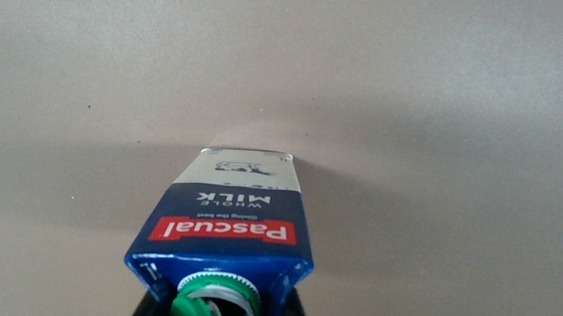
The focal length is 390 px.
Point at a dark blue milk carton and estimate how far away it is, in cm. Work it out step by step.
Position in the image: (221, 251)
Opposite edges: (142, 279), (306, 276)
Span in pixels = √((306 − 142)² + (279 − 276)²) = 164 px
Real span ≈ 6.0 cm
Depth = focal length × real span ÷ span in pixels = 390 × 6.0 ÷ 164 = 14.3 cm
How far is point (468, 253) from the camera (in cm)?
33.6
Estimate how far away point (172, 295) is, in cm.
14.3
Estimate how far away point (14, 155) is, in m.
0.328
